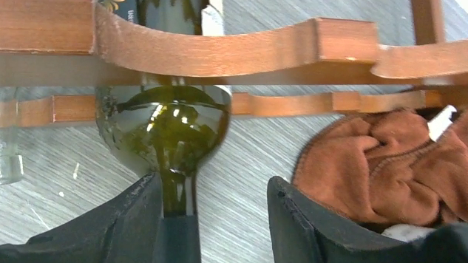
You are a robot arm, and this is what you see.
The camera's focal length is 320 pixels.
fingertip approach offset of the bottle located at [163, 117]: 1 in
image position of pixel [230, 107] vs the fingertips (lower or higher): Higher
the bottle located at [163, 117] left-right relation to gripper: Left
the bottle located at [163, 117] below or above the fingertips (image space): Above
